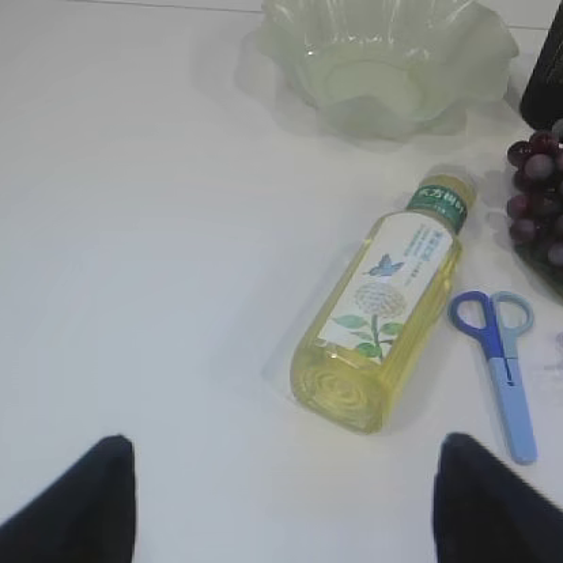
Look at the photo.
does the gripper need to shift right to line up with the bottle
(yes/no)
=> Yes
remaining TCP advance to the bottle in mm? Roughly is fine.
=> 242
